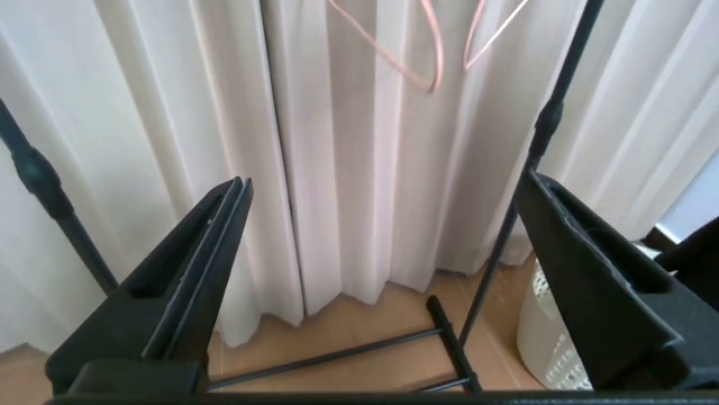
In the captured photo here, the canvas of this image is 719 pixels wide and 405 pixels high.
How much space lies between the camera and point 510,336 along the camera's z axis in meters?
1.175

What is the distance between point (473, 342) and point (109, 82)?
1.159 meters

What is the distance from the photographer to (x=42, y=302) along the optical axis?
0.918 m

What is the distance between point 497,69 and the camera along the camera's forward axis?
2.763 ft

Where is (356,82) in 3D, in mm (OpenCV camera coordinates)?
(0, -238, 737)

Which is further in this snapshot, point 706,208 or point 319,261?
point 706,208

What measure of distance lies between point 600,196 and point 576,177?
7.37 inches

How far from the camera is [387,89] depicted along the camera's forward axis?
76.0 centimetres

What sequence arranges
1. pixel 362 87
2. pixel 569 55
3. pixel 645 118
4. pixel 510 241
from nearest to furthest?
pixel 569 55 < pixel 362 87 < pixel 645 118 < pixel 510 241

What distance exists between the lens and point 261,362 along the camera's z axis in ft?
3.589

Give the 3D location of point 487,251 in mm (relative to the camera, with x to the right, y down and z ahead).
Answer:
(442, 169, 1243)

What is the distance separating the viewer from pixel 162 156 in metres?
0.715

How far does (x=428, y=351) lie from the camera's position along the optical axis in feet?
3.717

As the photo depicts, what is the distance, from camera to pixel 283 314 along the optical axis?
1.149 meters

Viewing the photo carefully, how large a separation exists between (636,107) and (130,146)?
1.226m

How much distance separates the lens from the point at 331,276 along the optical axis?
1.147 meters

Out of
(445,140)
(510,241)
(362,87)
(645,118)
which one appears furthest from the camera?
(510,241)

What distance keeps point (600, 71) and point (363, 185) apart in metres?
0.621

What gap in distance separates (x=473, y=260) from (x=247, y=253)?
753 mm

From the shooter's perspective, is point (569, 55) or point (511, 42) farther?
point (511, 42)

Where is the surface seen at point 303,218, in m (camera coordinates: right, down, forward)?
(-0.130, 0.042, 0.903)

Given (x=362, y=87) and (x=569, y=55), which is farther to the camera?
(x=362, y=87)

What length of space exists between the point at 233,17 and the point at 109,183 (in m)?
0.420
